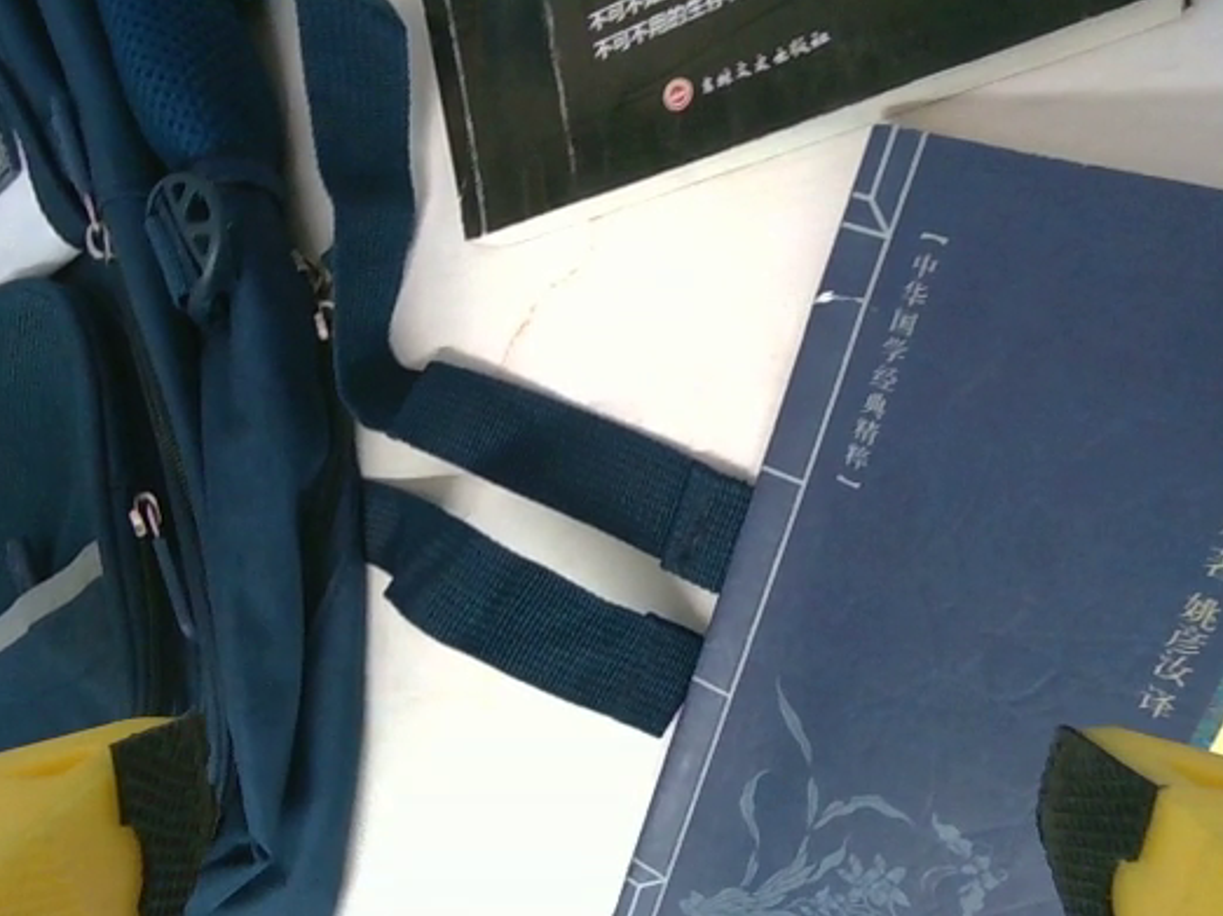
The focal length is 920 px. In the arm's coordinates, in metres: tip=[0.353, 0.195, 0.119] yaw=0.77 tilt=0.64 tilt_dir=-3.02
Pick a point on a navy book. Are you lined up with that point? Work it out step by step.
Navy book: at (1017, 579)
Where the gripper would land, going straight down: (876, 577)
Error right in the picture ~ 0.025 m
Error up in the picture ~ 0.004 m
Picture right, in the arm's axes = (cos(yaw), sin(yaw)) = (cos(0.77), sin(0.77)) = (0.718, 0.696)
Picture up, in the arm's axes = (-sin(yaw), cos(yaw)) = (-0.696, 0.718)
Move = error right * picture right + error up * picture up = 0.025 * (0.718, 0.696) + 0.004 * (-0.696, 0.718) = (0.015, 0.020) m
New position = tip + move = (0.353, 0.195) + (0.015, 0.020) = (0.368, 0.215) m
Distance to move = sqrt(0.015**2 + 0.020**2) = 0.025 m
Lined up (within 0.02 m)? 0.025 >= 0.02, so no
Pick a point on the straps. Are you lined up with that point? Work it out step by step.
Straps: at (558, 458)
Where the gripper would land, going straight down: (876, 577)
Error right in the picture ~ -0.078 m
Error up in the picture ~ 0.017 m
Picture right, in the arm's axes = (cos(yaw), sin(yaw)) = (cos(0.77), sin(0.77)) = (0.718, 0.696)
Picture up, in the arm's axes = (-sin(yaw), cos(yaw)) = (-0.696, 0.718)
Move = error right * picture right + error up * picture up = -0.078 * (0.718, 0.696) + 0.017 * (-0.696, 0.718) = (-0.068, -0.042) m
New position = tip + move = (0.353, 0.195) + (-0.068, -0.042) = (0.285, 0.153) m
Distance to move = sqrt((-0.068)**2 + (-0.042)**2) = 0.080 m
Lined up (within 0.02 m)? 0.080 >= 0.02, so no
